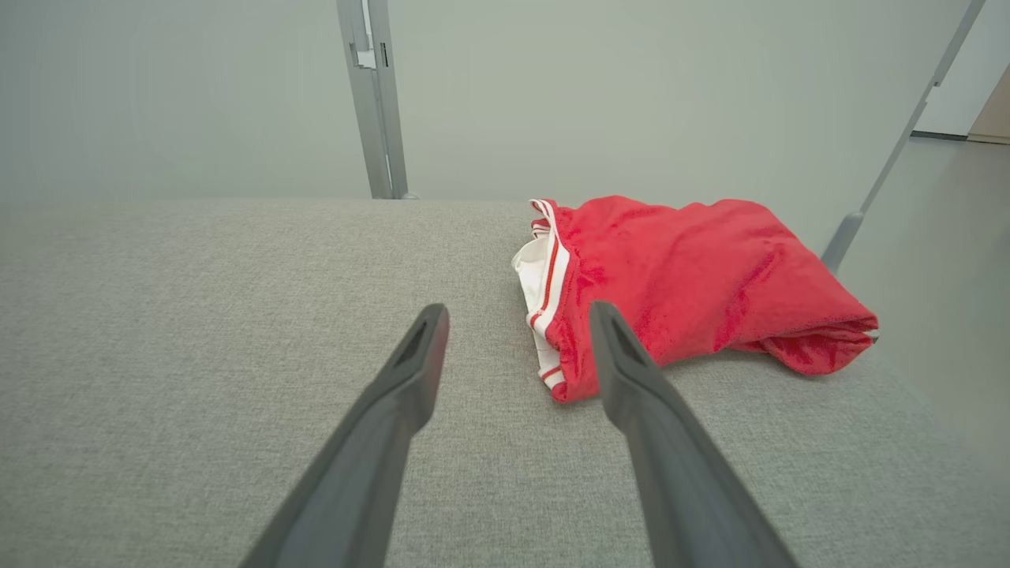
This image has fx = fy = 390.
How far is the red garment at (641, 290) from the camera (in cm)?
27.3
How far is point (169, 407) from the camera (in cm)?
21.1
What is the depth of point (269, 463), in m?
0.193
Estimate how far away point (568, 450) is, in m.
0.208
